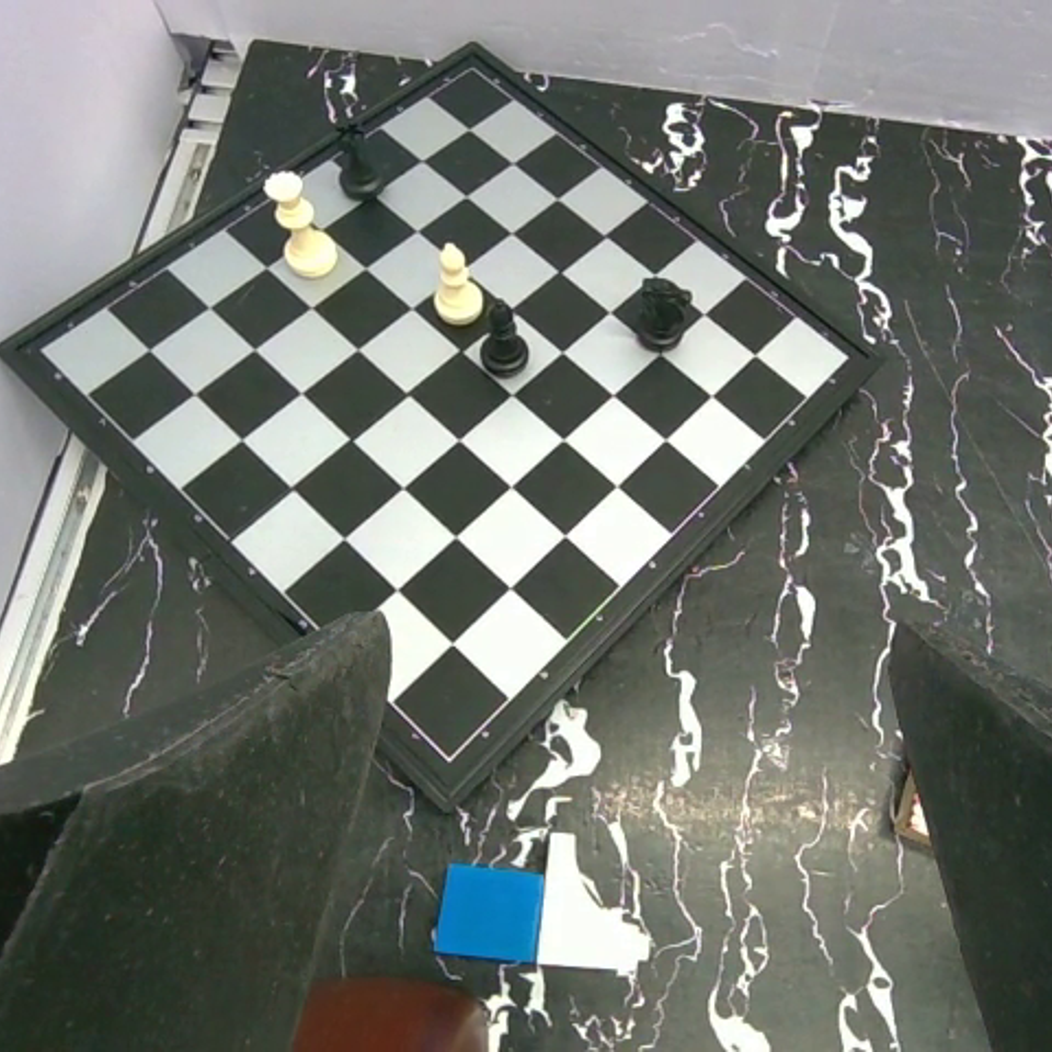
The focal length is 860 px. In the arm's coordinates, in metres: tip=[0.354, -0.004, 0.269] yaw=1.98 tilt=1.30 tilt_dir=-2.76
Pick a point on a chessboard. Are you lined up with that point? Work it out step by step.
Chessboard: pixel (338, 450)
Spot straight below the gripper: (584, 809)
Error right in the picture: about -0.125 m
Error up in the picture: about 0.158 m
Picture right, in the arm's axes = (cos(yaw), sin(yaw)) = (cos(1.98), sin(1.98)) = (-0.398, 0.917)
Picture up, in the arm's axes = (-sin(yaw), cos(yaw)) = (-0.917, -0.398)
Move = error right * picture right + error up * picture up = -0.125 * (-0.398, 0.917) + 0.158 * (-0.917, -0.398) = (-0.095, -0.178) m
Target = tip + move = (0.354, -0.004) + (-0.095, -0.178) = (0.259, -0.182) m
Distance to move = sqrt((-0.095)^2 + (-0.178)^2) = 0.202 m
Lined up (within 0.02 m)? 0.202 >= 0.02, so no
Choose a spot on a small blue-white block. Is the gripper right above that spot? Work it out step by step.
Small blue-white block: pixel (487, 919)
Spot straight below the gripper: (584, 809)
Error right in the picture: about -0.037 m
Error up in the picture: about -0.045 m
Picture right, in the arm's axes = (cos(yaw), sin(yaw)) = (cos(1.98), sin(1.98)) = (-0.398, 0.917)
Picture up, in the arm's axes = (-sin(yaw), cos(yaw)) = (-0.917, -0.398)
Move = error right * picture right + error up * picture up = -0.037 * (-0.398, 0.917) + (-0.045) * (-0.917, -0.398) = (0.056, -0.016) m
Target = tip + move = (0.354, -0.004) + (0.056, -0.016) = (0.410, -0.020) m
Distance to move = sqrt(0.056^2 + (-0.016)^2) = 0.058 m
Lined up (within 0.02 m)? 0.058 >= 0.02, so no
